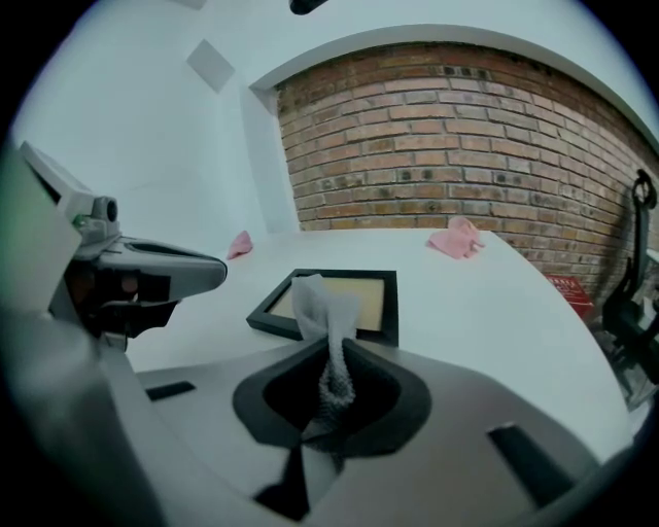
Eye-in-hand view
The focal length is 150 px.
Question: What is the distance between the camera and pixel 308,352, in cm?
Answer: Approximately 8.1cm.

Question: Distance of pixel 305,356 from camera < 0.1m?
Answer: Yes.

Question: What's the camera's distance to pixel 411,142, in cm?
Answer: Approximately 43.7cm.

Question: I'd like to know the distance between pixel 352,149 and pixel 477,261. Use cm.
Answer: Approximately 56.3cm.

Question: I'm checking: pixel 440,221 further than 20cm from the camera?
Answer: Yes.

